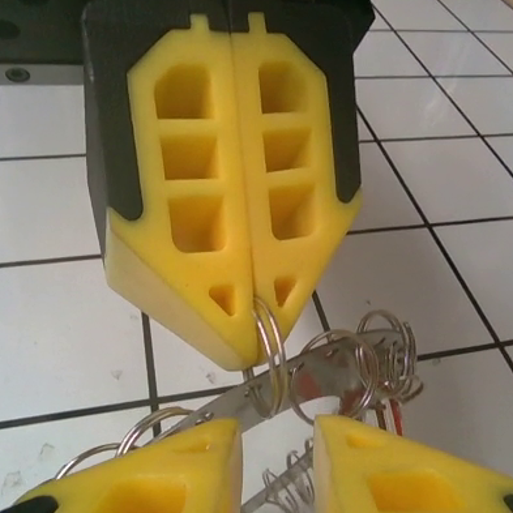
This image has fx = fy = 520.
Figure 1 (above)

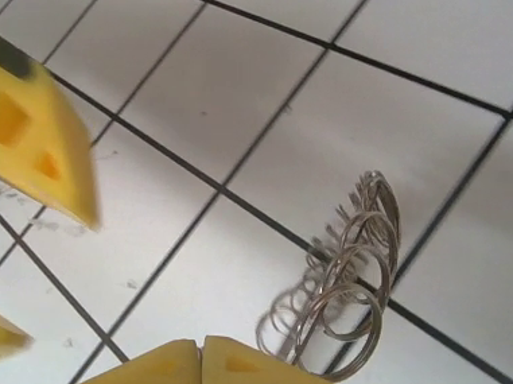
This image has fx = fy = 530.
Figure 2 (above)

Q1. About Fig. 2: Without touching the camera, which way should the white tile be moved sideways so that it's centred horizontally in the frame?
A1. left

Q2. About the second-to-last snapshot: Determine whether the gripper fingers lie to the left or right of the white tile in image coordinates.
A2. right

